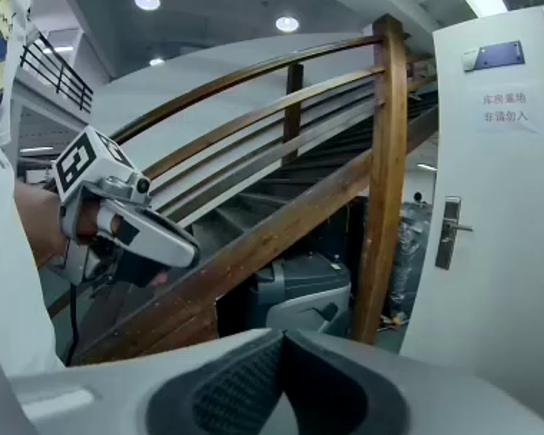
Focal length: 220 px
Along the viewing direction, how far away is the handle at x=450, y=232?
=> ~0.78 m.
How far off is the surface at x=158, y=96 from whoever took this picture?
=> ~1.96 m.
Where along the depth axis is the surface at x=232, y=103, counting from the camera?
=> ~2.19 m.
Can you tell how far the surface at x=464, y=233 is from the camera?
=> ~0.73 m.
